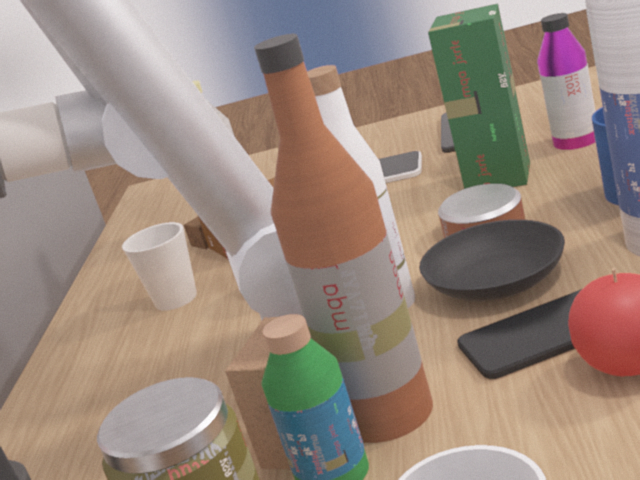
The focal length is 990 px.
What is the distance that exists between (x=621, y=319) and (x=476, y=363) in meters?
0.14

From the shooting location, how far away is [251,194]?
766 mm

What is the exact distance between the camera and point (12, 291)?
1.17 metres

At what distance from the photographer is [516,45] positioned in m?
4.90

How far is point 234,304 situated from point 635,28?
476 millimetres

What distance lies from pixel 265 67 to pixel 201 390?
0.700ft

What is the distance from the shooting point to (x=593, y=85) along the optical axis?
133.4 centimetres

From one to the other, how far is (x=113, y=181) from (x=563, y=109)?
376.8cm

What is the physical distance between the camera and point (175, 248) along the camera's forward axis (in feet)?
3.37

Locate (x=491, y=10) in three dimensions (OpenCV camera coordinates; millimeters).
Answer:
(182, -244, 1049)

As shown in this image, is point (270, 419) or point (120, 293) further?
point (120, 293)

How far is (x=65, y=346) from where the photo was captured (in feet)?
3.41

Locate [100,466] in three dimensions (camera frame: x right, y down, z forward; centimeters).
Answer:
(-18.0, 18.6, 81.1)

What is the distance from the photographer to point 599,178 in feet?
3.46

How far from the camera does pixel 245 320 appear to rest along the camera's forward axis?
98.0cm

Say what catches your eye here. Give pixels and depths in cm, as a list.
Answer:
- jar (175, 435): 56.8 cm
- can (480, 207): 98.5 cm

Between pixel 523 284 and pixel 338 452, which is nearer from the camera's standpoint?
pixel 338 452

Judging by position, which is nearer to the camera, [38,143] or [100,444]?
[100,444]
